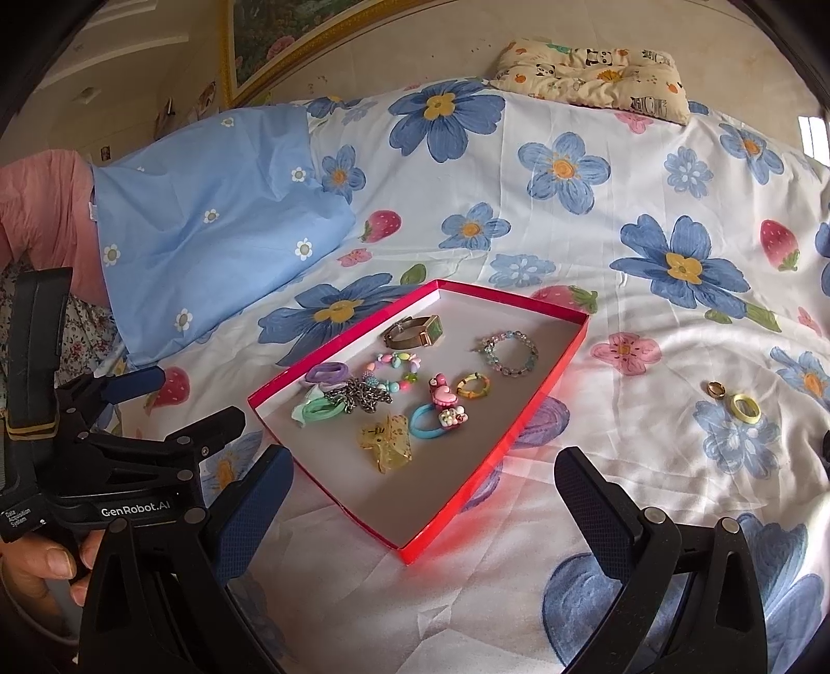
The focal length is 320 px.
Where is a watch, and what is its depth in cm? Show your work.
Location: (425, 331)
Edges: (382, 337), (442, 327)
Apparent span = √((442 − 382)² + (337 − 327)²) = 61 px
True span ≈ 6.8 cm
Depth = focal length × true span ÷ apparent span = 320 × 6.8 ÷ 61 = 35.7 cm
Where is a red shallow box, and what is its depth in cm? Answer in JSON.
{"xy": [404, 506], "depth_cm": 19.2}
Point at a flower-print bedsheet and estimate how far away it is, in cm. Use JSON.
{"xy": [681, 235], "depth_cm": 42.6}
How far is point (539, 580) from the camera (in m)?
0.131
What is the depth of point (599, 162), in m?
0.463
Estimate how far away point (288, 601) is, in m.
0.137
